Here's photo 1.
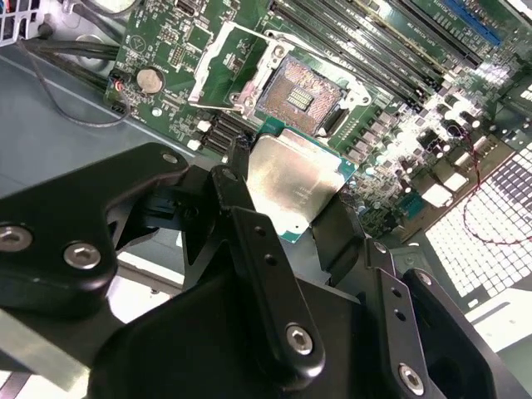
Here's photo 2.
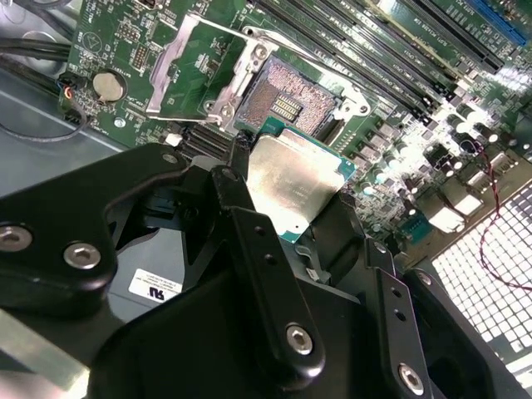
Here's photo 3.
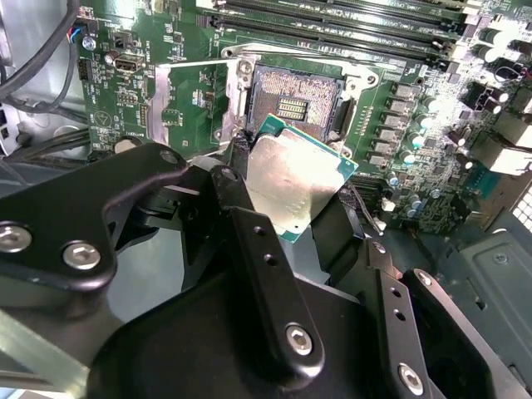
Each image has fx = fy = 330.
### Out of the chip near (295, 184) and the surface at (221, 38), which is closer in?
the chip near (295, 184)

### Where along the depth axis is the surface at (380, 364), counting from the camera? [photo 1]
about 2.7 in

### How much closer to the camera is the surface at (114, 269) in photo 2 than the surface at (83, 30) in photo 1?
7.9 in

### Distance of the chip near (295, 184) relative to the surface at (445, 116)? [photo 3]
about 5.9 in

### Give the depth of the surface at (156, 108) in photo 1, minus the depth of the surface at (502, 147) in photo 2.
1.7 in

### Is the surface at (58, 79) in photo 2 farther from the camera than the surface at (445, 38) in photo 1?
no

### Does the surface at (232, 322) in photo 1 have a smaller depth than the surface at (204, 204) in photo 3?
yes

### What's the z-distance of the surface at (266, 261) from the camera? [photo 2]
about 3.1 in

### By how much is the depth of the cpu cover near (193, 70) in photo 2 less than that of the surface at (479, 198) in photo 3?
1.4 in

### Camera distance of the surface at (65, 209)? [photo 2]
about 2.7 in

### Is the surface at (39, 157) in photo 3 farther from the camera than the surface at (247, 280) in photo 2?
yes

